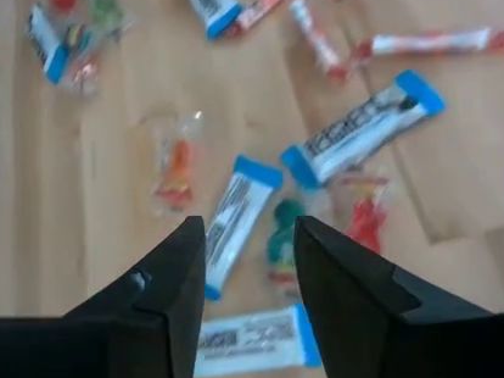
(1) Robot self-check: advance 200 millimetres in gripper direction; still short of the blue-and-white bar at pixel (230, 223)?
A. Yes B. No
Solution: B. No
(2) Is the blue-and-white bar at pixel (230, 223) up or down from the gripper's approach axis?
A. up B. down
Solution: B. down
